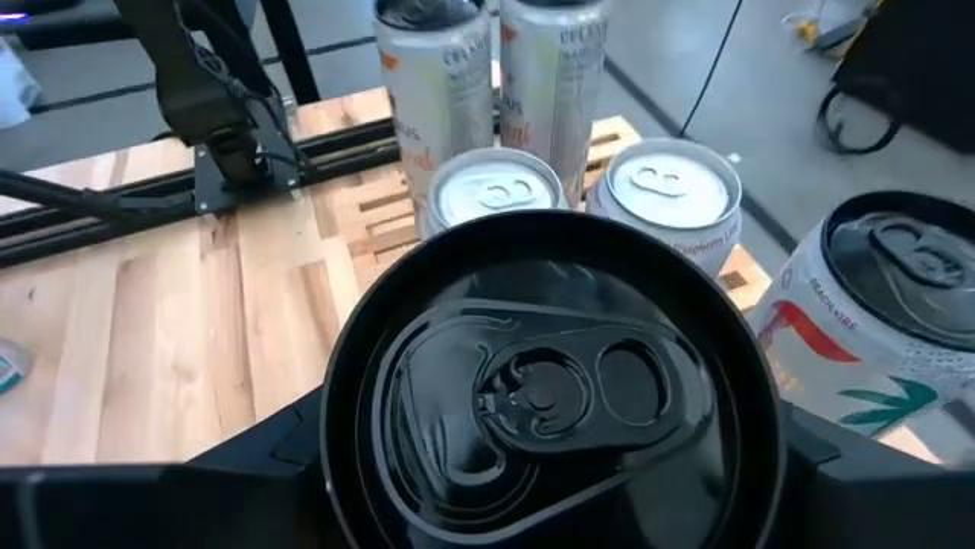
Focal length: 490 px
For alignment with the white can at (x=893, y=330), how much vertical motion in the tool frame does the gripper need in meters?
Answer: Up: 0.001 m
Identify whether the white can at (x=893, y=330) is left or right of the gripper in the image.
Answer: Right
How far from the camera would you say the white can at (x=893, y=330) is in meters?
Answer: 0.120 m
